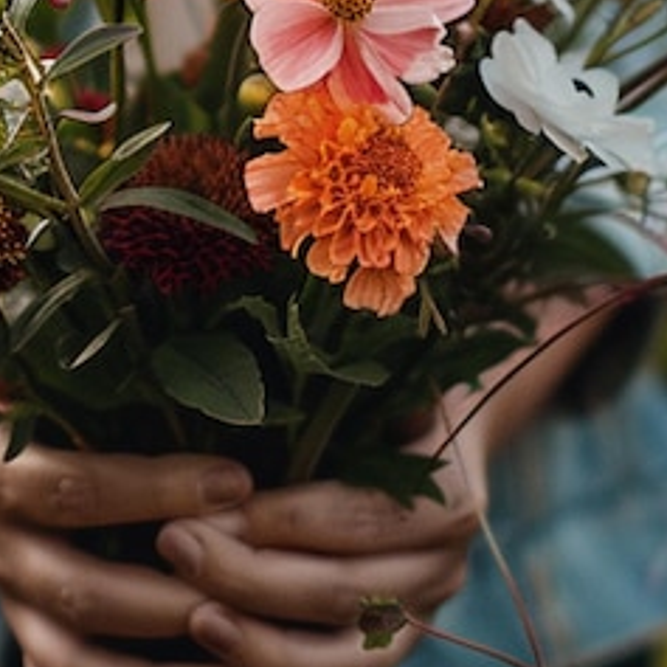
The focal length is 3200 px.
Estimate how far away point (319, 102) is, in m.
0.867
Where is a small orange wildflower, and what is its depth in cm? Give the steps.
Location: (361, 192)
Edges: (263, 113), (454, 249)
Apparent span = sqrt((454 - 263)^2 + (249 - 113)^2) = 234 px
Real span: about 6.3 cm
Depth = focal length * real span / apparent span = 3200 * 6.3 / 234 = 86.2 cm
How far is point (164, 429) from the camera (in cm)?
99.1
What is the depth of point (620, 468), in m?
1.431
